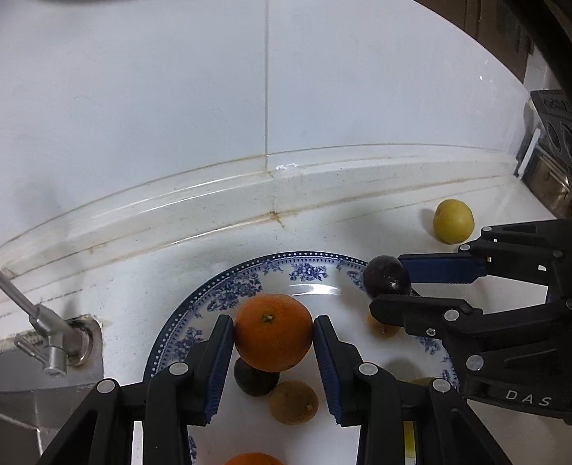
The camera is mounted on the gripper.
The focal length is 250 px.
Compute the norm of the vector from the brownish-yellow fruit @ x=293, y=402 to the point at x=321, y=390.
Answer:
~30 mm
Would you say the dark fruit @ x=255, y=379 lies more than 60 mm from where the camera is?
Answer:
yes
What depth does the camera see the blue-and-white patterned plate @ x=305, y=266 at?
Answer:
~195 mm
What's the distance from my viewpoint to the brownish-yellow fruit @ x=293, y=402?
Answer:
~111 mm
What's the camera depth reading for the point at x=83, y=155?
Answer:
~143 mm
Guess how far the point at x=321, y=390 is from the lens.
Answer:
~133 mm
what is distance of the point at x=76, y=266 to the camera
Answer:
~182 mm
